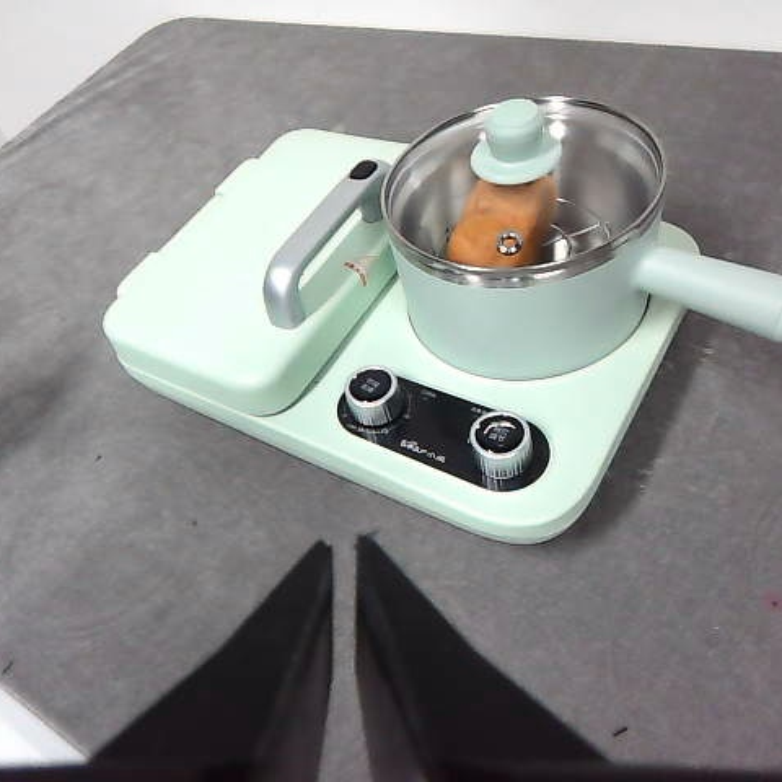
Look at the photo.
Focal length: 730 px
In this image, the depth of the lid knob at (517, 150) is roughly 16 in.
